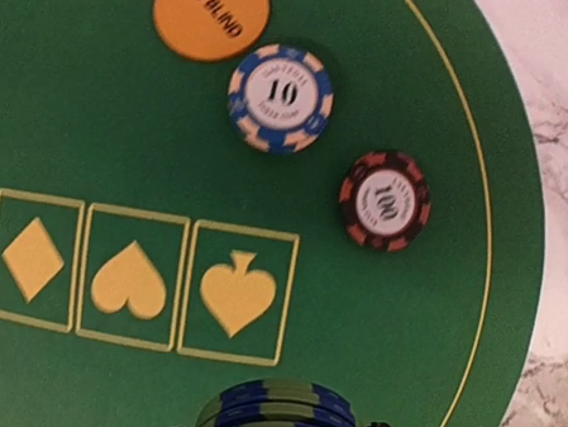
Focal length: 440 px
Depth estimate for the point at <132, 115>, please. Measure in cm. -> 17.0
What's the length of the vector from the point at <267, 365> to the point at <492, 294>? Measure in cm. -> 11.2
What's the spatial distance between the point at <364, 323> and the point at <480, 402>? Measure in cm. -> 8.1
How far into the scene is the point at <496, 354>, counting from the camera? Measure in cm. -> 19.4
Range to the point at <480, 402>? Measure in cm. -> 19.4
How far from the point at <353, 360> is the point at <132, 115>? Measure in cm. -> 14.1
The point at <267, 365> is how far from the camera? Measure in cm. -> 17.9
